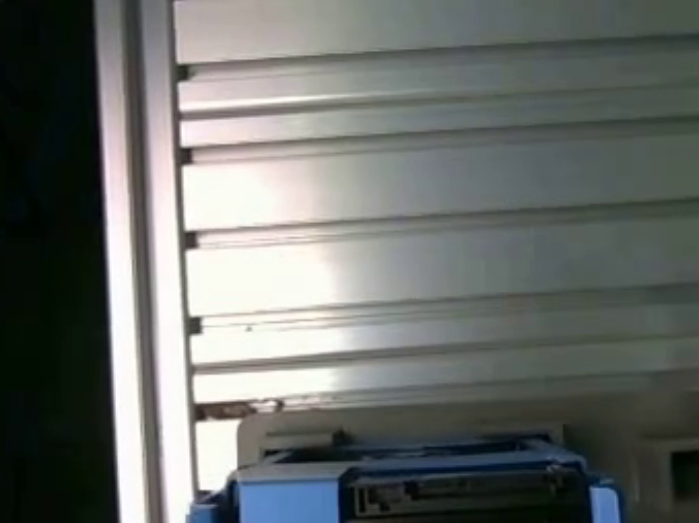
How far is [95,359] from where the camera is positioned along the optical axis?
1.23m

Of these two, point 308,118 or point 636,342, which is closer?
point 636,342

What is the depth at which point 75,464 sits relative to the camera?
3.961 feet

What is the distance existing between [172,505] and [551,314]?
7.66 inches

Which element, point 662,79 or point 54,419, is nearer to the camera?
point 662,79

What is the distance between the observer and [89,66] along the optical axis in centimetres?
129.8

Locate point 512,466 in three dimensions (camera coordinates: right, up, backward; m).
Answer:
(0.046, -0.058, -0.225)

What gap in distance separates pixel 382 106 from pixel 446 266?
0.08 metres

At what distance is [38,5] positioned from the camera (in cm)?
131.7

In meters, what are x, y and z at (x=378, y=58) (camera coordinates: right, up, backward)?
(0.015, 0.095, -0.394)

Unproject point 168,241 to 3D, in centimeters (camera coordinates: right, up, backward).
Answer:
(-8.3, 0.8, -38.9)

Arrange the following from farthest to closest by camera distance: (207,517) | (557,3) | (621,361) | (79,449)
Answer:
(79,449) > (557,3) > (621,361) > (207,517)

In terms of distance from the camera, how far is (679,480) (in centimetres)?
33.2

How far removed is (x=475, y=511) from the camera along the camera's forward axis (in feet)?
0.69

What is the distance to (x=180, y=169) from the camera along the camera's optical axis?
0.40 m

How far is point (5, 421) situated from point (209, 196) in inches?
38.41

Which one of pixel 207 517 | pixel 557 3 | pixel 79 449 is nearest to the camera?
pixel 207 517

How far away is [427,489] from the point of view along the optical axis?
0.701ft

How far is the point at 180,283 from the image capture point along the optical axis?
0.39 metres

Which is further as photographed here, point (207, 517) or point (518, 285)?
point (518, 285)

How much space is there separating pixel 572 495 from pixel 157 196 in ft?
0.83

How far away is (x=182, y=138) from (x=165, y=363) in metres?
0.10

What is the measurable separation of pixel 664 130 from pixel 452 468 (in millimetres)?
227
